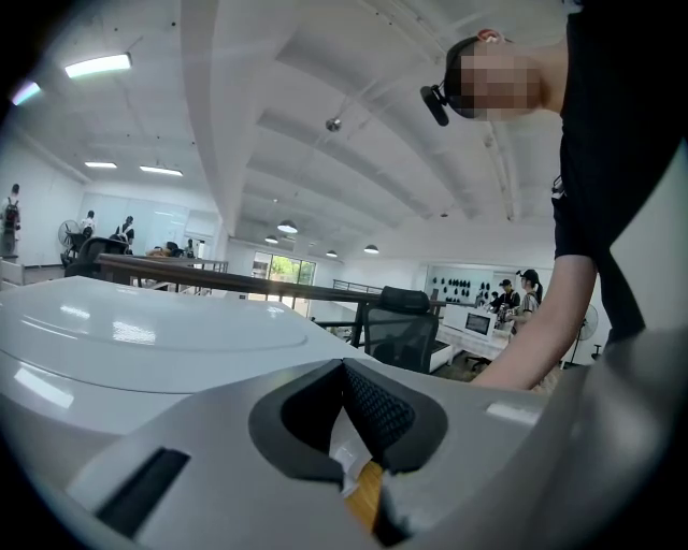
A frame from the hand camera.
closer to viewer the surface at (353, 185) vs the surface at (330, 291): surface at (330, 291)
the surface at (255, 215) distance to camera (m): 5.5
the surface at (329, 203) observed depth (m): 5.0
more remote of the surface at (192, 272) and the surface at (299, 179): surface at (299, 179)
